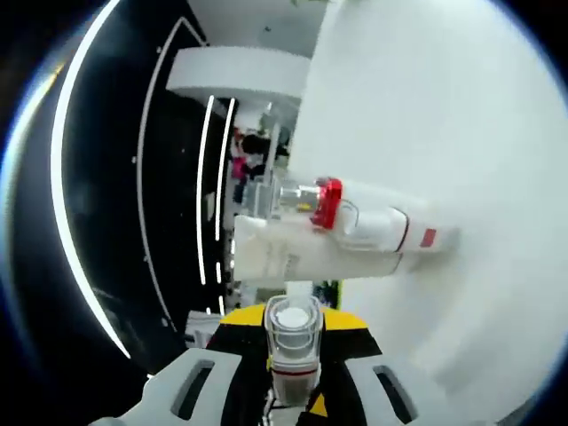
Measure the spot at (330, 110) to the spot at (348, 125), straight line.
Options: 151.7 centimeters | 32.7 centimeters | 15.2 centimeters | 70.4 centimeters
15.2 centimeters
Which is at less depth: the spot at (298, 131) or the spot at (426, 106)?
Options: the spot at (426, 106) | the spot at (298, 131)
the spot at (426, 106)
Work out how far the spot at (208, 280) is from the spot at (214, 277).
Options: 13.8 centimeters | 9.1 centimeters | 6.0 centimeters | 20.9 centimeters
20.9 centimeters
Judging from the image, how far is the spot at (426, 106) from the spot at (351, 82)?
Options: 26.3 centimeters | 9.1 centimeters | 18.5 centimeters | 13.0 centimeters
26.3 centimeters
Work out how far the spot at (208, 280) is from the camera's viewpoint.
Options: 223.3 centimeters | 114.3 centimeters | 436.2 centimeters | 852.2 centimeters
436.2 centimeters
